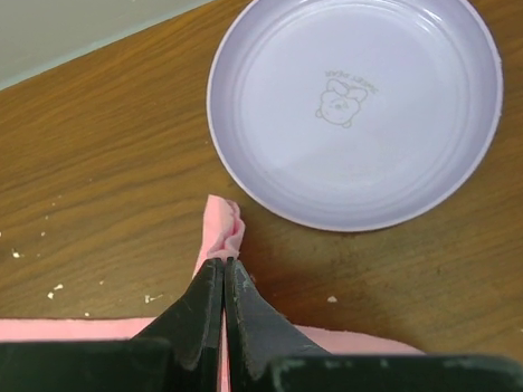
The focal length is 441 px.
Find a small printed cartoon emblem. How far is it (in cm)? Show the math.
Pixel: (344, 99)
Endpoints: (335, 124), (353, 75)
Size in the image = √((353 − 335)² + (124 − 75)²) = 52 px
True size ≈ 3.9 cm
Distance from the camera = focal length × true size ÷ size in the image = 441 × 3.9 ÷ 52 = 33.1 cm
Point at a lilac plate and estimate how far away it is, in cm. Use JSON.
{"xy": [274, 75], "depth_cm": 34.1}
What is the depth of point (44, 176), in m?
0.381
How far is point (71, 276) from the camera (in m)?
0.363
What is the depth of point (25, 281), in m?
0.372
